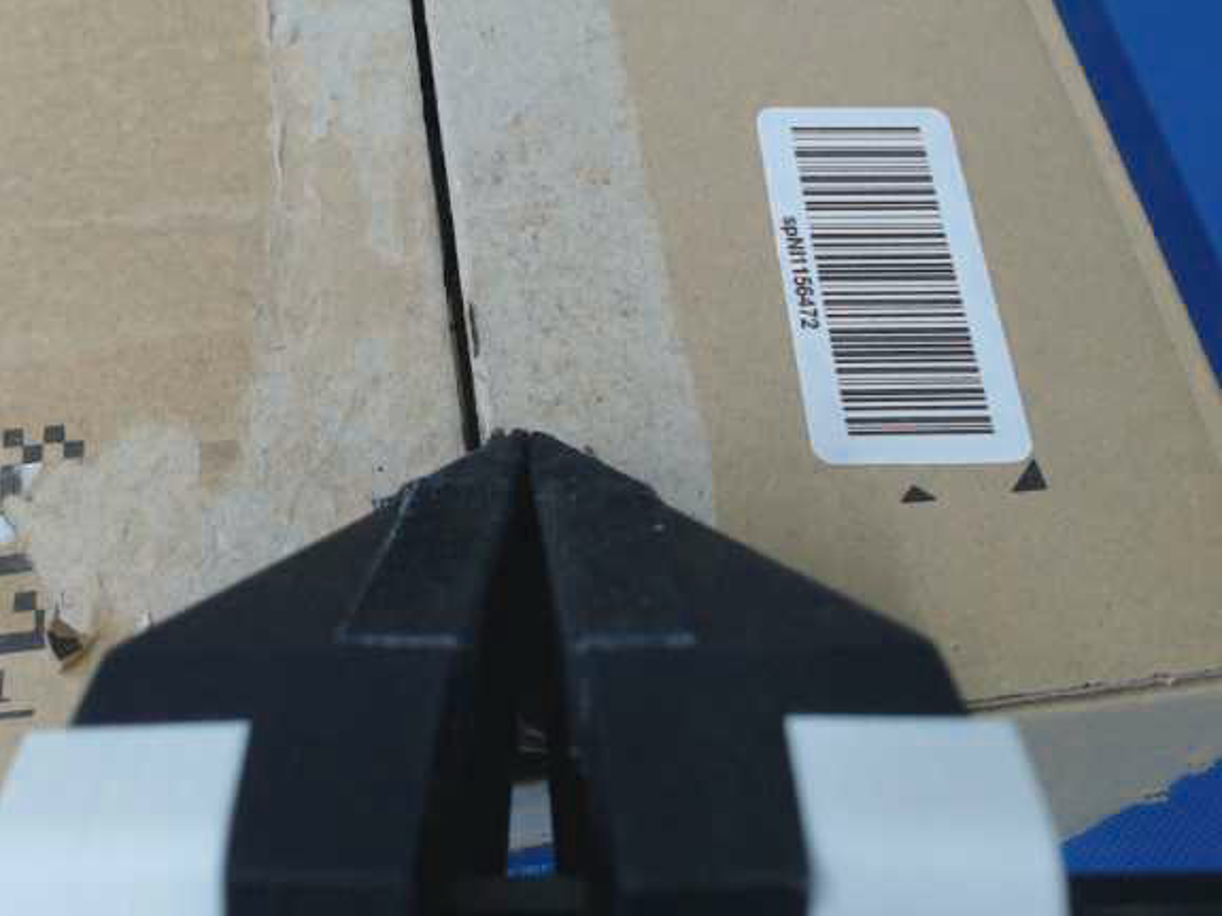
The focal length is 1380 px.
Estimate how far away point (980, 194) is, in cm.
16.3
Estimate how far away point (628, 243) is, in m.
0.16
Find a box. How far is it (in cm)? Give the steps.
Location: (615, 35)
Endpoints: (476, 400), (1180, 309)
Span in the image = sqrt((1180 - 476)**2 + (400 - 309)**2) = 710 px
True span ~ 8.3 cm
Depth = focal length * true span / span in the image = 1380 * 8.3 / 710 = 16.1 cm
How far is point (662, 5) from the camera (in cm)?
17.3
